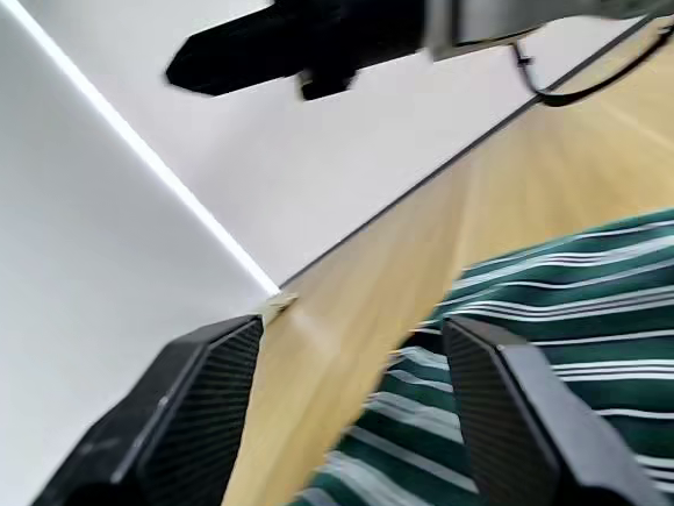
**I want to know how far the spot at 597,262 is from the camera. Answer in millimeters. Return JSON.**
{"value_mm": 215}

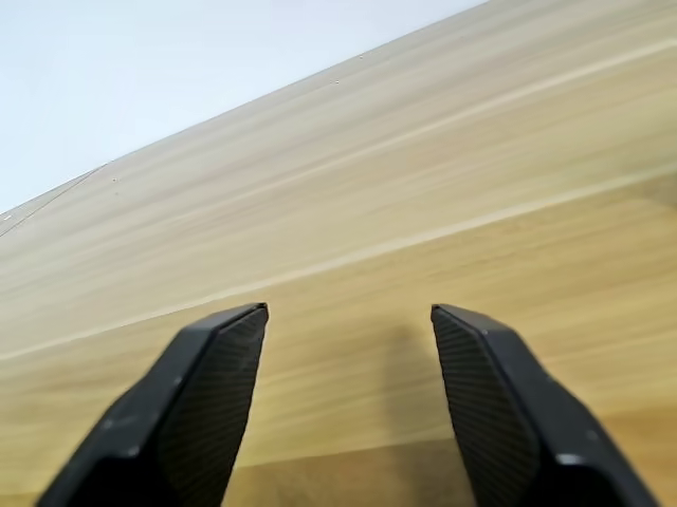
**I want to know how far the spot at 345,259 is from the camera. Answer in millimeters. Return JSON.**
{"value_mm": 163}

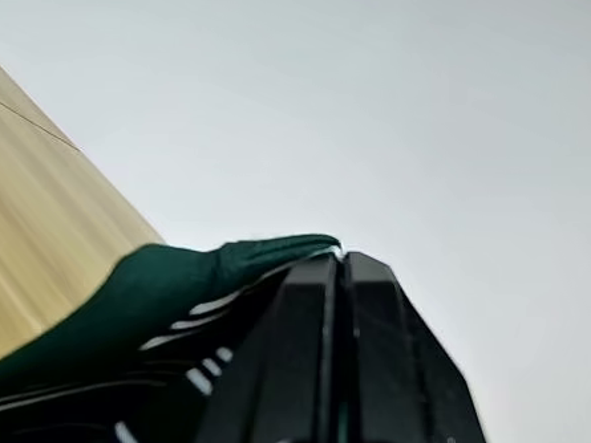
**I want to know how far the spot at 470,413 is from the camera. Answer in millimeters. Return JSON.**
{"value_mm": 57}

